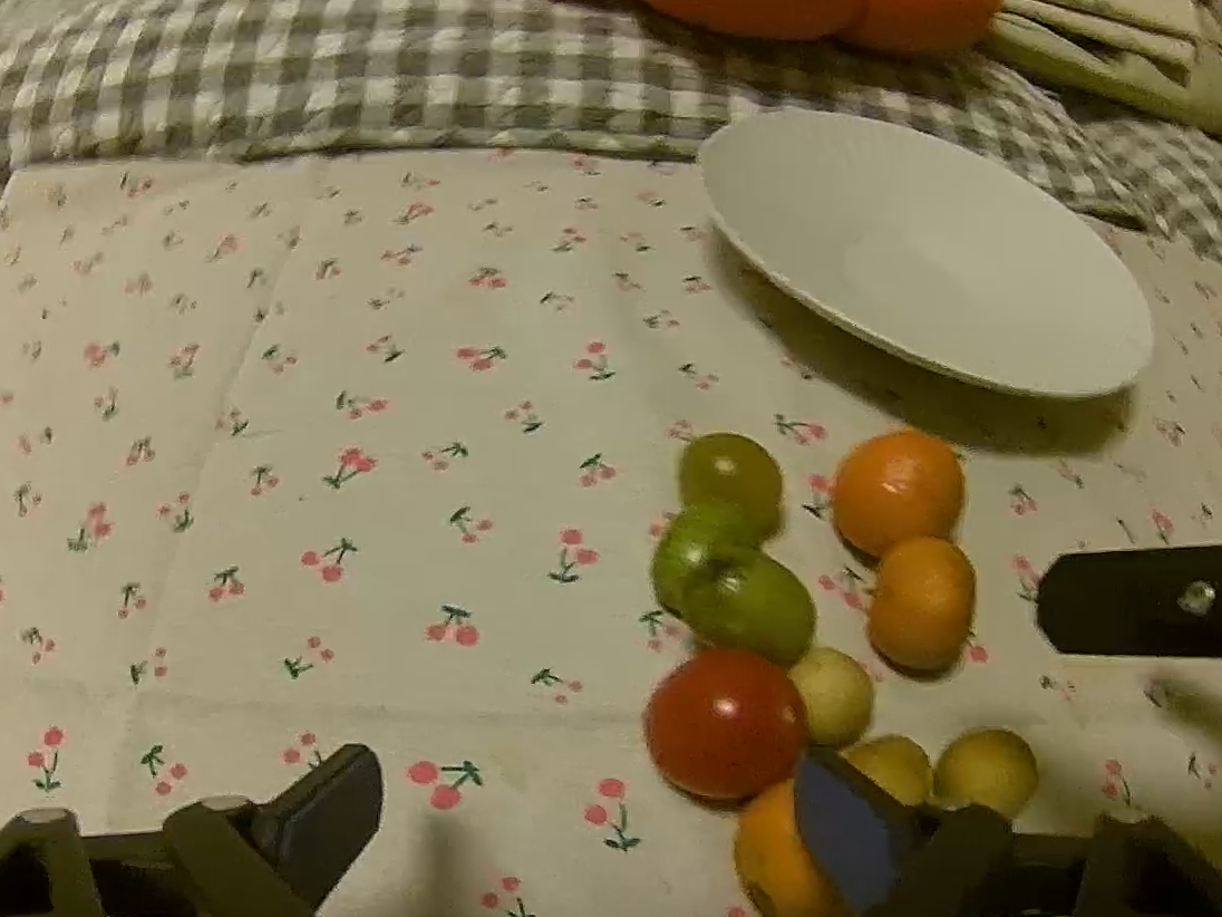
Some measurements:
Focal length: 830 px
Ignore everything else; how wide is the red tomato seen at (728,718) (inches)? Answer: 1.4 inches
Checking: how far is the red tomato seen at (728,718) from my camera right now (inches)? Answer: 7.0 inches
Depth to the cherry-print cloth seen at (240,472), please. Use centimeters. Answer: 24.8 centimeters
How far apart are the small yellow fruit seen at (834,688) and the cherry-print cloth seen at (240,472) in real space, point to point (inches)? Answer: 7.4 inches
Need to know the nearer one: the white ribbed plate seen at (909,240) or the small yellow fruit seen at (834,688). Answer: the small yellow fruit
